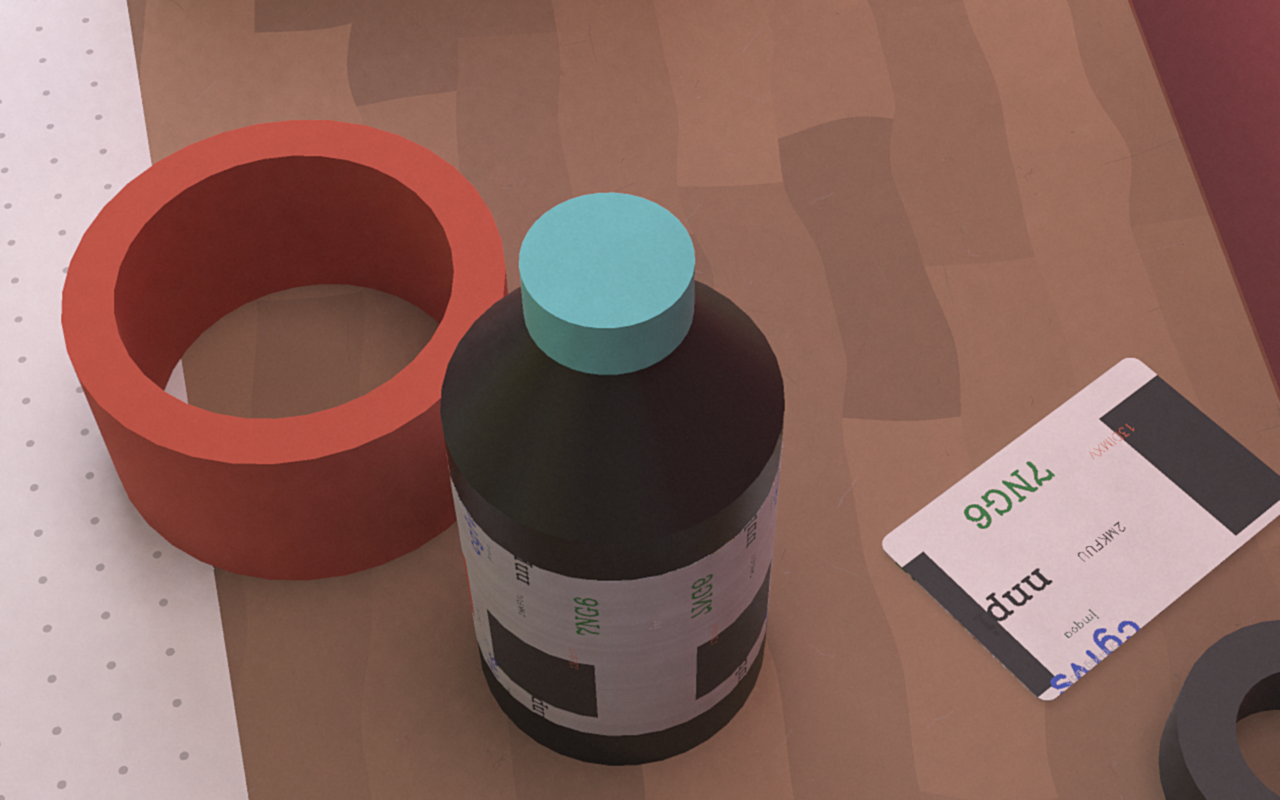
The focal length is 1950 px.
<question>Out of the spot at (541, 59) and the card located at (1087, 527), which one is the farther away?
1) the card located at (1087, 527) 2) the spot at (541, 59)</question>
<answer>2</answer>
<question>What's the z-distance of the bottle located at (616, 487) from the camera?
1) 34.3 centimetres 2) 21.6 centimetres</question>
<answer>1</answer>
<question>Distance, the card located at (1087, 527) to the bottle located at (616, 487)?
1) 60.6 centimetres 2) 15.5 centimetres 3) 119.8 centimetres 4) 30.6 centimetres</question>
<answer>2</answer>
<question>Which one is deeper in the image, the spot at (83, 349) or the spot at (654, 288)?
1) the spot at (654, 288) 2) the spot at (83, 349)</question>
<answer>2</answer>
